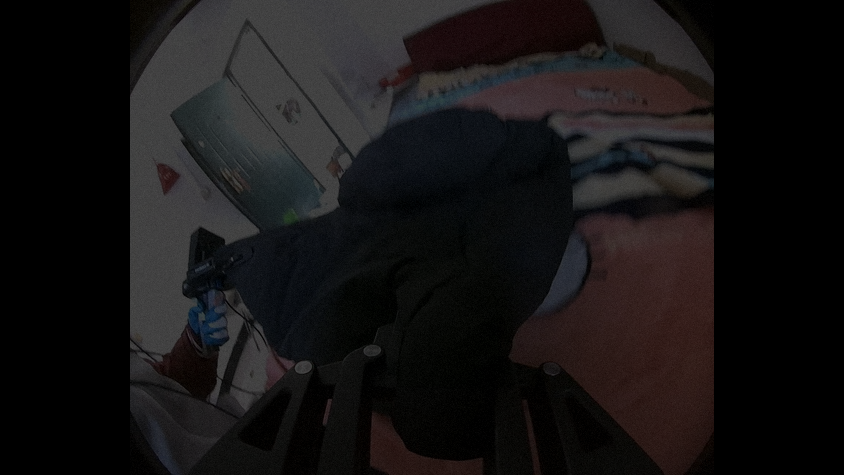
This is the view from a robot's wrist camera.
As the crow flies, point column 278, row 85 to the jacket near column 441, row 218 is 2.806 m.
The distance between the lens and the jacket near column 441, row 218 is 0.250 m.
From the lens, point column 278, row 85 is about 1.585 m away.
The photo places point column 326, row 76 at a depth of 1.081 m.
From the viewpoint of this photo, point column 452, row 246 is 0.208 m away.
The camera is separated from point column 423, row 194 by 0.269 m.
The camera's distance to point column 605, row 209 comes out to 0.187 m.
